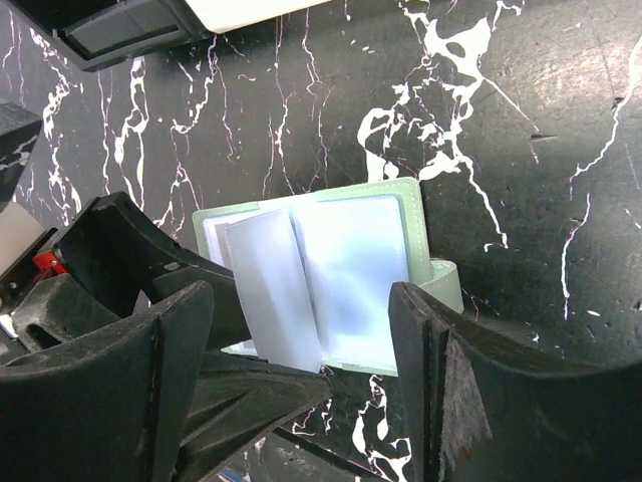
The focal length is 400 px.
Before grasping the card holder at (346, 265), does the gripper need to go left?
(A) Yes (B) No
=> B
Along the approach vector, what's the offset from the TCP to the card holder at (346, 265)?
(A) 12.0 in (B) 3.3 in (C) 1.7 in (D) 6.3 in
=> C
